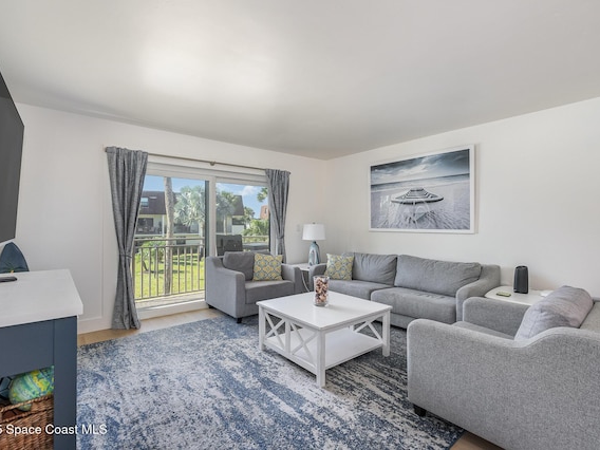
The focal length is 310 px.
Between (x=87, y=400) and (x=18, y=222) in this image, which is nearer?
(x=87, y=400)

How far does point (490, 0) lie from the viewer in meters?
1.59

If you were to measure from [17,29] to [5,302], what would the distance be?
5.61ft

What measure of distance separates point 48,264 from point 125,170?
1.25 metres

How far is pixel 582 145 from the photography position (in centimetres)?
293

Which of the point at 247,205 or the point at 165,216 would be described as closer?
the point at 165,216

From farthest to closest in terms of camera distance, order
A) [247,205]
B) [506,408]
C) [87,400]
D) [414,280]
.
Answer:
1. [247,205]
2. [414,280]
3. [87,400]
4. [506,408]

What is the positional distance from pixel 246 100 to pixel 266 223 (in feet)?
8.04

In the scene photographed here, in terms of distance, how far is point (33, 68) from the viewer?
2331 mm

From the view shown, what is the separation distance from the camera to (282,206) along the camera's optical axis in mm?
5028

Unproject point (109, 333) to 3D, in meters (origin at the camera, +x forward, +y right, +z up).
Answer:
(3.37, -2.08, -1.18)

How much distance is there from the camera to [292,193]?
17.2 feet

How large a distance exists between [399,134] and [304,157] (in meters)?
1.86

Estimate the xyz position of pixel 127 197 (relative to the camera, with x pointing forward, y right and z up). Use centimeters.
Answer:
(357, -200, 33)

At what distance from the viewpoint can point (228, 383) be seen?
2.30 meters

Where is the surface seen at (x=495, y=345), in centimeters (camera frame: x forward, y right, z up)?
(153, 98, -60)

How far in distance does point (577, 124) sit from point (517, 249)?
4.39ft

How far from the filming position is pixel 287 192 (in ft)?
16.7

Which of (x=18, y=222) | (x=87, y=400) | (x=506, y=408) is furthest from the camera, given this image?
(x=18, y=222)

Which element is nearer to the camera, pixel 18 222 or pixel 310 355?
pixel 310 355

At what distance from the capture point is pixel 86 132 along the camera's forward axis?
339 cm

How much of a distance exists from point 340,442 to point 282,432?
34cm

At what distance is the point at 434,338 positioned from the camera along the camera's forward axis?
5.76 ft
